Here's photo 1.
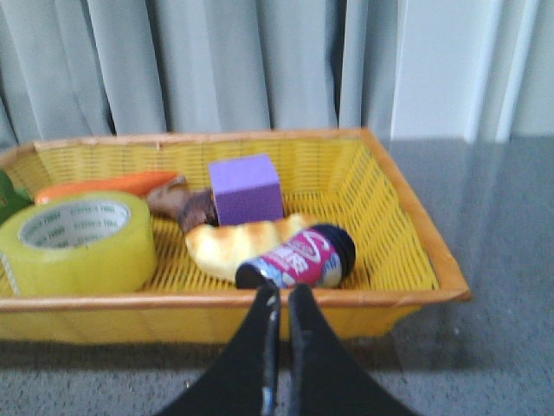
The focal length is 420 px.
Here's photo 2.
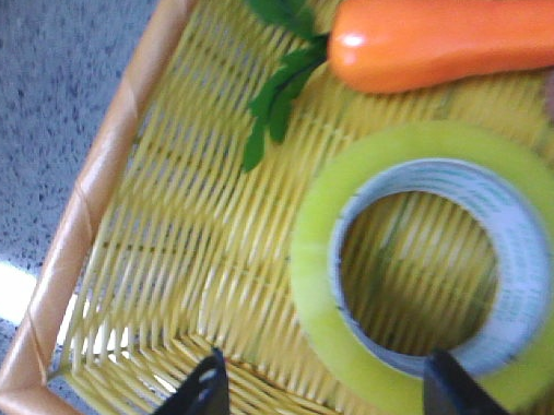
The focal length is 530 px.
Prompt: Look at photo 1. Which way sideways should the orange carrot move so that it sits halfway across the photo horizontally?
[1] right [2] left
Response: [1]

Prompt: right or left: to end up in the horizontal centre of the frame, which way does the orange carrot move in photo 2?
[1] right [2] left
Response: [2]

